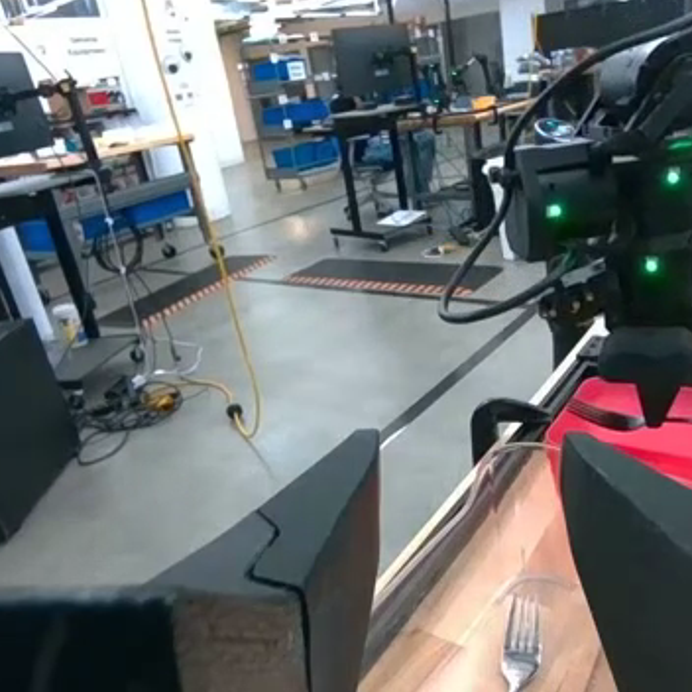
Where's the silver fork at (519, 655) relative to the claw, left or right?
right
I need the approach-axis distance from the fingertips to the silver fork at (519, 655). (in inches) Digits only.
8.5
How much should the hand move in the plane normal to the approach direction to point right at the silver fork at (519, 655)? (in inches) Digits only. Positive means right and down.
(2.2, 10.5)
